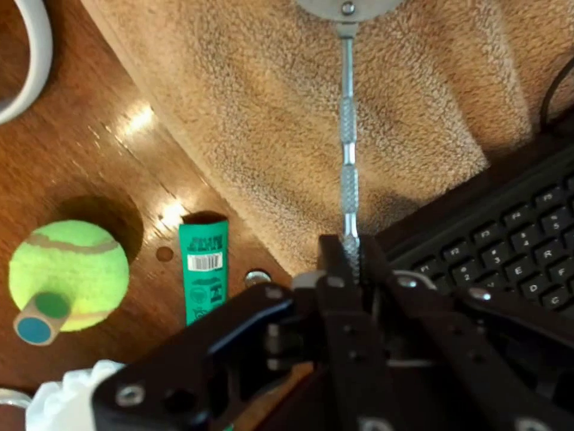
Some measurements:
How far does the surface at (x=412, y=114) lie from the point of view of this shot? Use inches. 10.0in
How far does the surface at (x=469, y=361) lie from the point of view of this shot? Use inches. 3.5in
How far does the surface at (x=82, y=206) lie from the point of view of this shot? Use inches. 10.6in
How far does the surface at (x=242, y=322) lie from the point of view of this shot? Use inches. 4.1in
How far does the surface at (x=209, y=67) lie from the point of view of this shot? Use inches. 9.2in
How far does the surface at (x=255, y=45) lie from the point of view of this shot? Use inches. 9.2in
